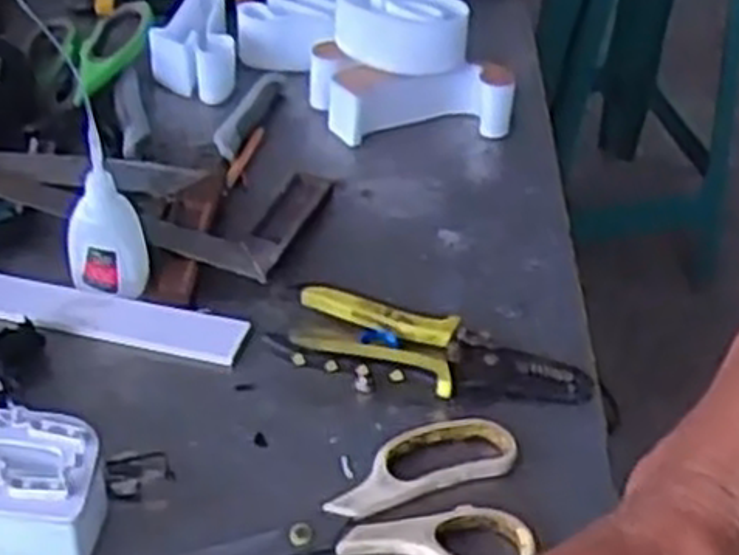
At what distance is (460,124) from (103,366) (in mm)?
324

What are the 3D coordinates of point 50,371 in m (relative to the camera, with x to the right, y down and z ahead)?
(-0.173, 0.051, 0.616)

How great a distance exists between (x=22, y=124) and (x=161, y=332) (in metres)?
0.208

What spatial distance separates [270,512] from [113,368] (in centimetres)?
13.3

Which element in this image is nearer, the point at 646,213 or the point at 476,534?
the point at 476,534

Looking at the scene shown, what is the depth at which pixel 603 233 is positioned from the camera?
1701mm

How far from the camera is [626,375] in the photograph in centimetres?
161.8

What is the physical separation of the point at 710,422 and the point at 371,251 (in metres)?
0.379

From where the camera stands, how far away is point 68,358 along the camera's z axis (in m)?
0.622

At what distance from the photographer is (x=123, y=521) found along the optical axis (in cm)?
55.0

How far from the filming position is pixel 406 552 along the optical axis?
0.540 meters

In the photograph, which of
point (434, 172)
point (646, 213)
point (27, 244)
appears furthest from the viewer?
point (646, 213)

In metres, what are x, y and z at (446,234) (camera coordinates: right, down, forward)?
(0.048, -0.027, 0.711)

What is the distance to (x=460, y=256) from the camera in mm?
698

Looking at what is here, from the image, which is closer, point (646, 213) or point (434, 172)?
point (434, 172)

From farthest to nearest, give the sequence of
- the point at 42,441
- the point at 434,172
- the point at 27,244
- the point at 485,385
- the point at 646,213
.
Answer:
the point at 646,213, the point at 434,172, the point at 27,244, the point at 485,385, the point at 42,441

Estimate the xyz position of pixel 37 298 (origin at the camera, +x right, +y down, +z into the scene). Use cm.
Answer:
(-18.8, 1.2, 64.2)

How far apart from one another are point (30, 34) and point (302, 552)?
526 millimetres

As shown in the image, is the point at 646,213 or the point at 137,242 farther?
the point at 646,213

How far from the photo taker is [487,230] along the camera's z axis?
0.717 m

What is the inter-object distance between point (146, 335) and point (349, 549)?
17.7 centimetres

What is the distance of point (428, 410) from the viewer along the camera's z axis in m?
0.608

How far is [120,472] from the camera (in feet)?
1.846
